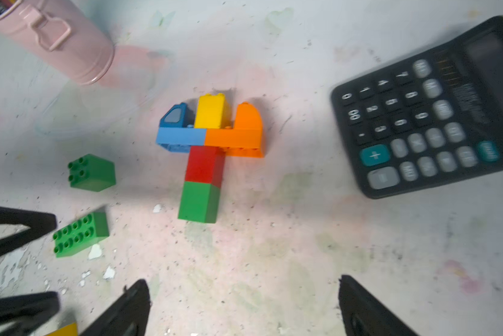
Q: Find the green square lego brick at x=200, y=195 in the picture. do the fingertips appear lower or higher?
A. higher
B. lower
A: B. lower
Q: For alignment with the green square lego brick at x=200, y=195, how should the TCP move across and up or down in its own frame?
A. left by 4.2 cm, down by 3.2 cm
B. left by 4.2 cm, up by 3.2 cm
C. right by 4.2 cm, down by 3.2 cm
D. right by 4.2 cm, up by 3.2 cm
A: A. left by 4.2 cm, down by 3.2 cm
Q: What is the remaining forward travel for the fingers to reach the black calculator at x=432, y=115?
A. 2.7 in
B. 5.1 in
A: B. 5.1 in
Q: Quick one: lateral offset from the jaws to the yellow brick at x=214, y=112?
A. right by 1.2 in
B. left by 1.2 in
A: B. left by 1.2 in
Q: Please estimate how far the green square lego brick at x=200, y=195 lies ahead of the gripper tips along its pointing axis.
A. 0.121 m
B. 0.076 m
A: A. 0.121 m
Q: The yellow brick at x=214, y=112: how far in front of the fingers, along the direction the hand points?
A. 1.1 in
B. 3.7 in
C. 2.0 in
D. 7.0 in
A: D. 7.0 in
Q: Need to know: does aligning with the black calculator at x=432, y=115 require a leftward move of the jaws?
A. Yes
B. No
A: B. No
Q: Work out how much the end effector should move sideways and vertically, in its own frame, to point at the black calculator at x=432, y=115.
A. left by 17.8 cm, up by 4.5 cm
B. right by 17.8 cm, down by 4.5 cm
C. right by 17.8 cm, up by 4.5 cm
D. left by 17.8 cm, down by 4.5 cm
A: C. right by 17.8 cm, up by 4.5 cm
